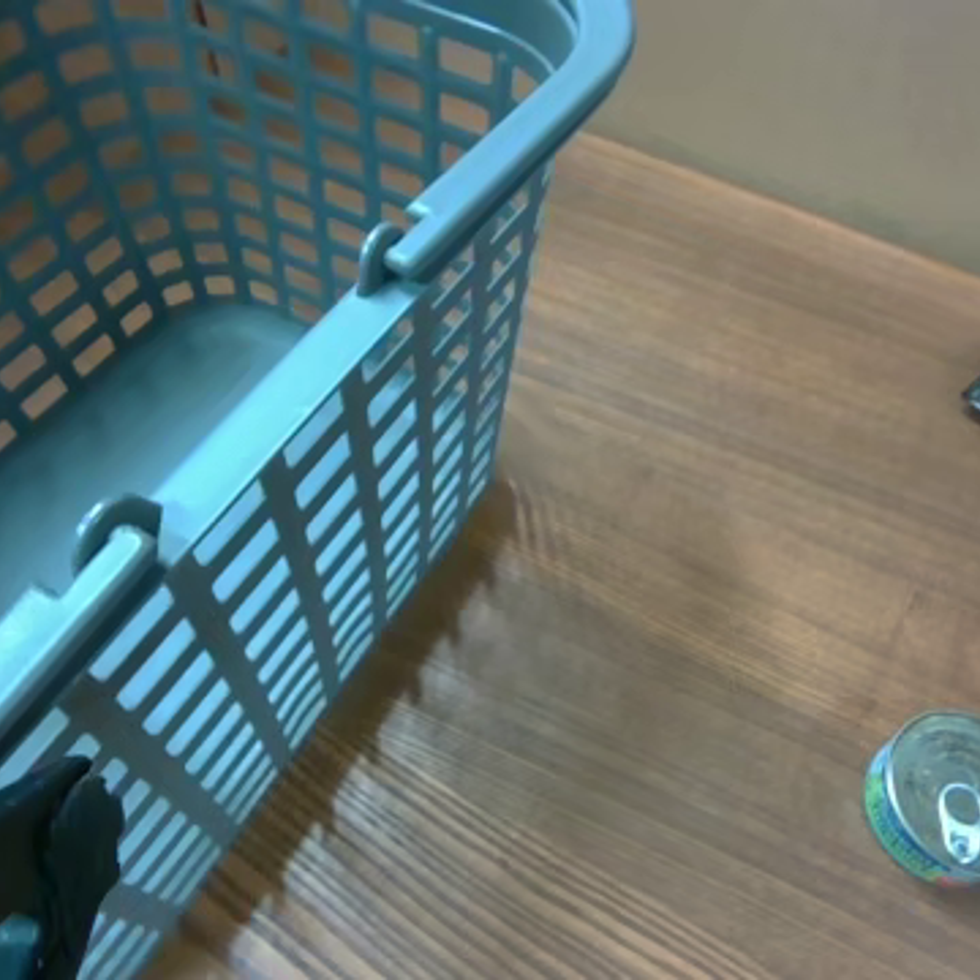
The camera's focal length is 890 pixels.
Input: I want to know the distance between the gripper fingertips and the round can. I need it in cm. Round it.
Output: Looks like 37 cm.
